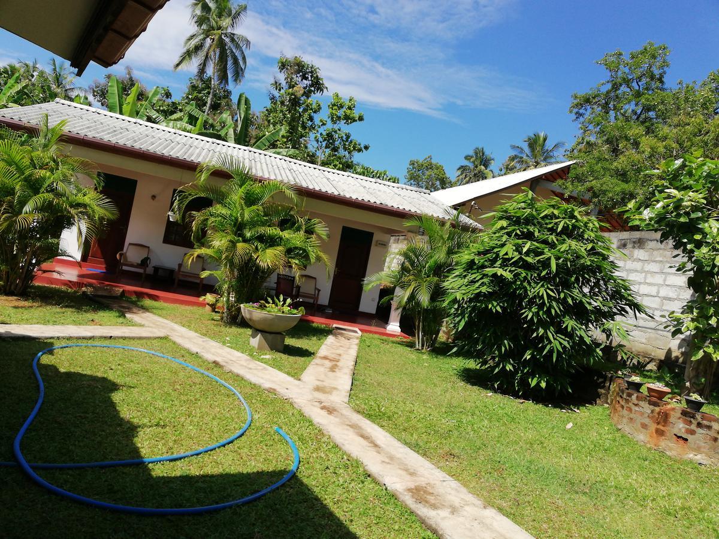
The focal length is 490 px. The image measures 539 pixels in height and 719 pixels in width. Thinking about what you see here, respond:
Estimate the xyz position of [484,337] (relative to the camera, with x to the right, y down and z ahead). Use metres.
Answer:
(2.00, 1.09, 7.85)

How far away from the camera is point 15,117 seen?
1073 centimetres

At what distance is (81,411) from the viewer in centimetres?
414

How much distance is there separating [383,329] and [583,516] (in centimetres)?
878

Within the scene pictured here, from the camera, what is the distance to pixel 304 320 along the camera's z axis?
11.8 metres

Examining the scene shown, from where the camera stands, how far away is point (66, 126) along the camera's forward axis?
11.2 metres

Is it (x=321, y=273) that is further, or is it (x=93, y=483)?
(x=321, y=273)

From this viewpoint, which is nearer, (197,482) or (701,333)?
(197,482)

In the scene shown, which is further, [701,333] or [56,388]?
[701,333]

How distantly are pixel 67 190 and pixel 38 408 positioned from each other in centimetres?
519

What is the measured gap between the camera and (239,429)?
4434mm

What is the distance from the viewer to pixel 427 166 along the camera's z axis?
147 ft

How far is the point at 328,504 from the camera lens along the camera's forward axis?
134 inches

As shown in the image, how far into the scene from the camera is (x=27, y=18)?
2.85m

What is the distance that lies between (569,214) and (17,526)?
7.46 metres

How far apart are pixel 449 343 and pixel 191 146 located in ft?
28.8

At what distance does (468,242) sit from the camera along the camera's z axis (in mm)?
10258

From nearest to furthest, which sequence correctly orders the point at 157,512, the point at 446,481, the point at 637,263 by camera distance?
the point at 157,512
the point at 446,481
the point at 637,263

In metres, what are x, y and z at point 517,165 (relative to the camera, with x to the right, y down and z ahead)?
(14.23, -9.37, 44.22)

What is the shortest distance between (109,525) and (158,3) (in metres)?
2.73

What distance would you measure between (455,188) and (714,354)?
17910 mm

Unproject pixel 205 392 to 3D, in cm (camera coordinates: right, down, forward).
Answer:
(-166, 133, 529)

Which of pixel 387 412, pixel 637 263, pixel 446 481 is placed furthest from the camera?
pixel 637 263
